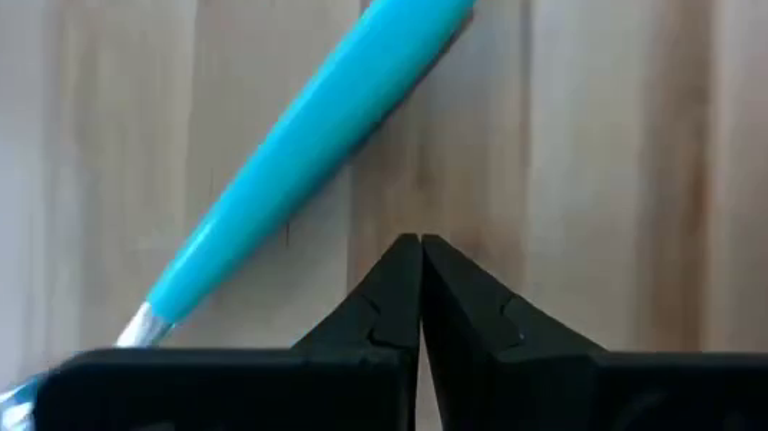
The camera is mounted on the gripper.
end effector approach distance the teal handle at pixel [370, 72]	0.6 cm
sideways alignment to the teal handle	left 1.3 cm
